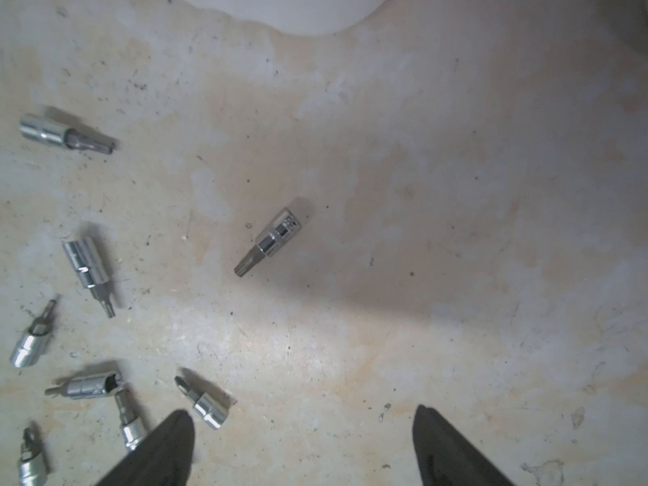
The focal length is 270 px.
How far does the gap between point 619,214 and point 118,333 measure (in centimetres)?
24.7

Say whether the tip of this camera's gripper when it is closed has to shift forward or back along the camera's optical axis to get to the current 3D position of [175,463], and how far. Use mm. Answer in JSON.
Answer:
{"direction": "back", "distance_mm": 18}

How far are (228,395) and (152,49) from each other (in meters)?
0.155

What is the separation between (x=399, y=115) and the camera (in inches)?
4.85

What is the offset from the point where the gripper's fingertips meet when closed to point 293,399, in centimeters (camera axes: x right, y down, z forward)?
(-1.1, 2.3, 4.9)

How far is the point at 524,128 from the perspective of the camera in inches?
5.00

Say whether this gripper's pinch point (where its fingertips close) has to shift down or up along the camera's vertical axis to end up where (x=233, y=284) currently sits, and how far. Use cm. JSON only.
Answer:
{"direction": "up", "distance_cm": 3.6}

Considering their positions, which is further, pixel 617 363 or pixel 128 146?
pixel 617 363

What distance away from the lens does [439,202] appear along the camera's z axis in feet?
0.426

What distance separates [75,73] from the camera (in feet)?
0.370

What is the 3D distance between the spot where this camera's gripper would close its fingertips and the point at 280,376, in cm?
5.1

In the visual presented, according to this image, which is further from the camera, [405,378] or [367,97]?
[405,378]

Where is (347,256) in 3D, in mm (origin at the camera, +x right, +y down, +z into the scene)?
(11, 7, 131)

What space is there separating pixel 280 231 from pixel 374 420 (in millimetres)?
108

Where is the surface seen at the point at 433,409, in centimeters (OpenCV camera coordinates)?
(5.8, 8.3, 14.6)

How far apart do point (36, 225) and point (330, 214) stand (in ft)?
0.462

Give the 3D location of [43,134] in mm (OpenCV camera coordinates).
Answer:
(-117, -42, 107)

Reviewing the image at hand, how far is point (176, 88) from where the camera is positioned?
4.56 inches

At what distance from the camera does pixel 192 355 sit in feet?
0.443

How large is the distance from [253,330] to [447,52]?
14.4 cm

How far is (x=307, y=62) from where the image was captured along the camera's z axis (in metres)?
0.117

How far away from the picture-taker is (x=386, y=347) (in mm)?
140

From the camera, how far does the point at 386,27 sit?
0.117 metres

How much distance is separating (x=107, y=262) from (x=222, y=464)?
0.396ft

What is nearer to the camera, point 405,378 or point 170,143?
point 170,143
